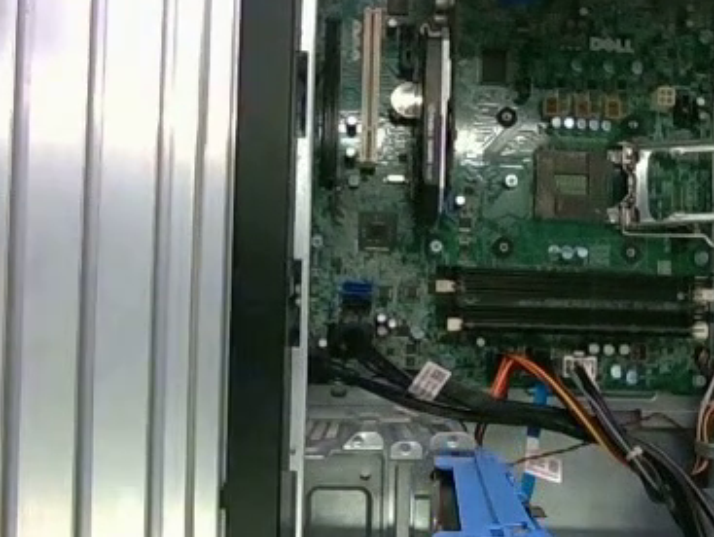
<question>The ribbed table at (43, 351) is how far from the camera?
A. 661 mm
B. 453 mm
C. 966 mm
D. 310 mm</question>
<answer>B</answer>
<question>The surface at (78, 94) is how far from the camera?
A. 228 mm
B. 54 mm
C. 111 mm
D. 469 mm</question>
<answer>D</answer>
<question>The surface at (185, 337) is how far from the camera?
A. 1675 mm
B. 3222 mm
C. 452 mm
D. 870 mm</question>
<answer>C</answer>
